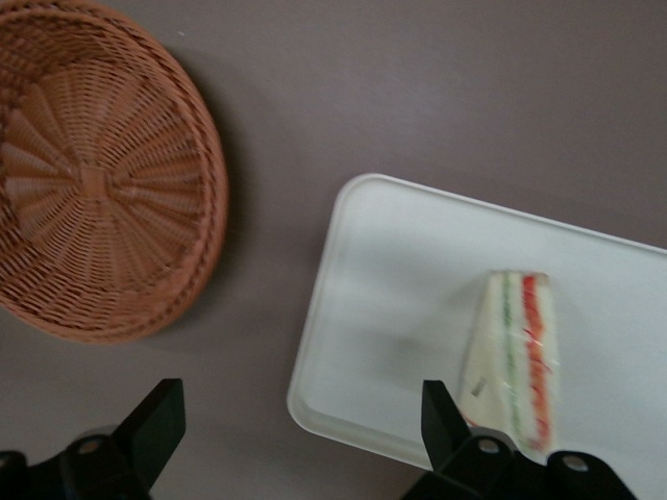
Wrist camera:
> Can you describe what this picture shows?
A brown woven basket and a white tray holding a wedge-shaped sandwich sit on a grey-brown surface, with black gripper parts along the bottom edge.
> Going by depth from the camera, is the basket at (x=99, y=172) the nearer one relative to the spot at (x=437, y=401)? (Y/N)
N
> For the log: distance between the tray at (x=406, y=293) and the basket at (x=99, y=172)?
~12 inches
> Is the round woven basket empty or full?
It looks empty.
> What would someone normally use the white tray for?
It is normally used for carrying or serving food and other items.
